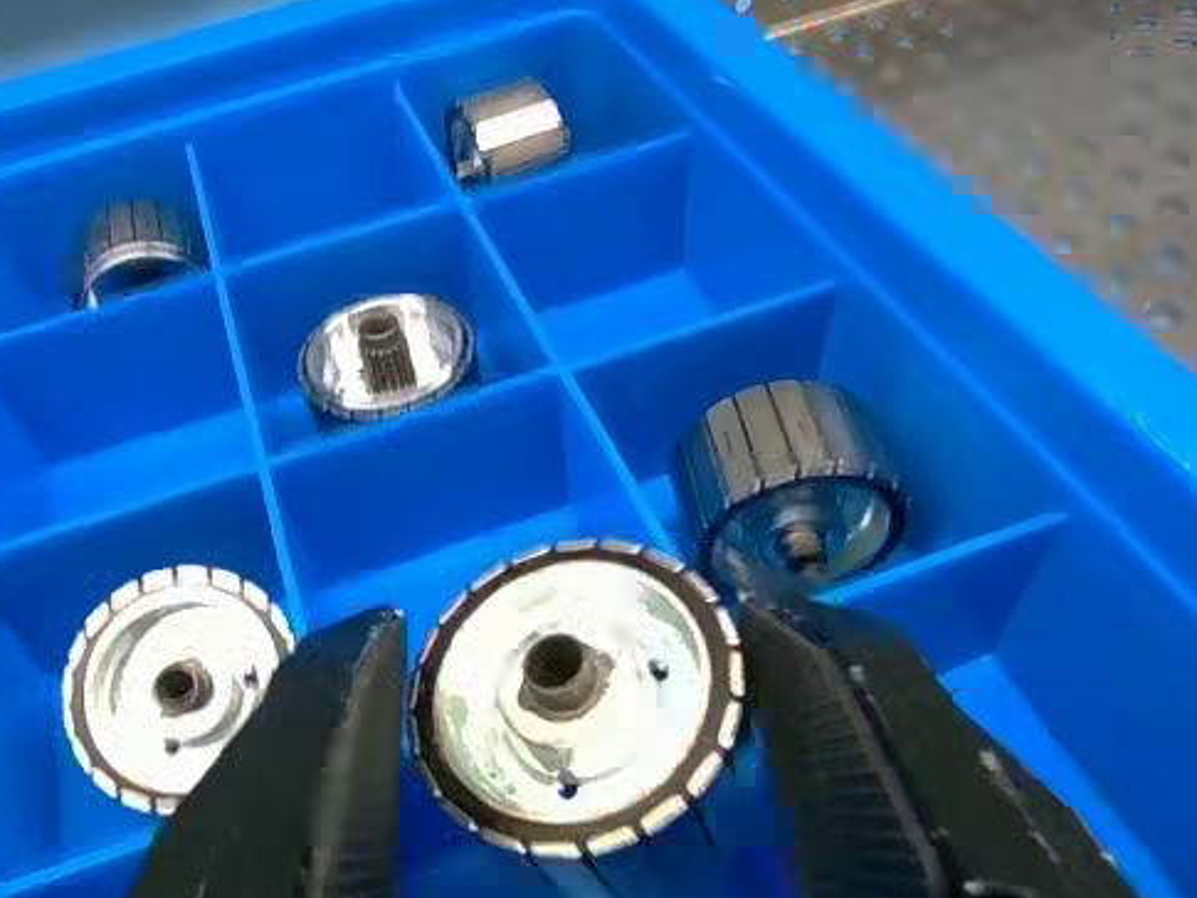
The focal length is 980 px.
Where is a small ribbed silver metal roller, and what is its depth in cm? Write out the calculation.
Pixel: (788, 477)
Edges: (693, 510), (888, 458)
Apparent size = sqrt((888 - 693)^2 + (510 - 458)^2) = 202 px
Physical size: about 3.0 cm
Depth = focal length * physical size / apparent size = 980 * 3.0 / 202 = 14.6 cm
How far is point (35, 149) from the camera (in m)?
0.206
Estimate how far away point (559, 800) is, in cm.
10.6
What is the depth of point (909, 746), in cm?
7.2
